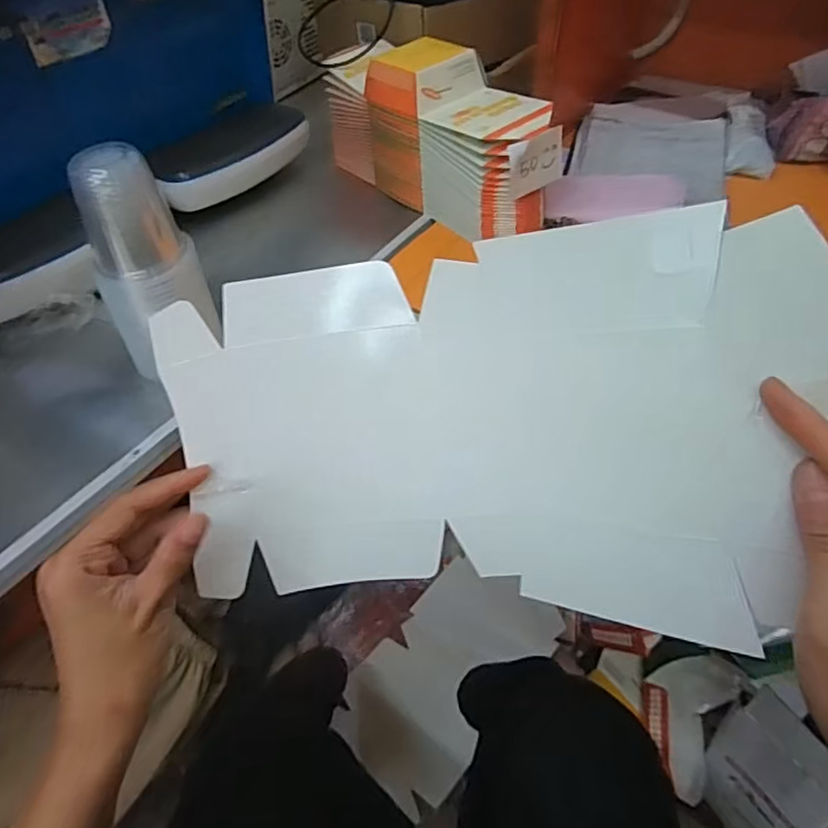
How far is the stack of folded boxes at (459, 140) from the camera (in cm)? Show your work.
Edge pixels: (329, 71), (547, 191)
Real size ≈ 31.2 cm
Apparent size = √((547 − 329)² + (191 − 71)²) = 249 px
Focal length ≈ 600 px
Distance = focal length × real size ÷ apparent size = 600 × 31.2 ÷ 249 = 75.2 cm
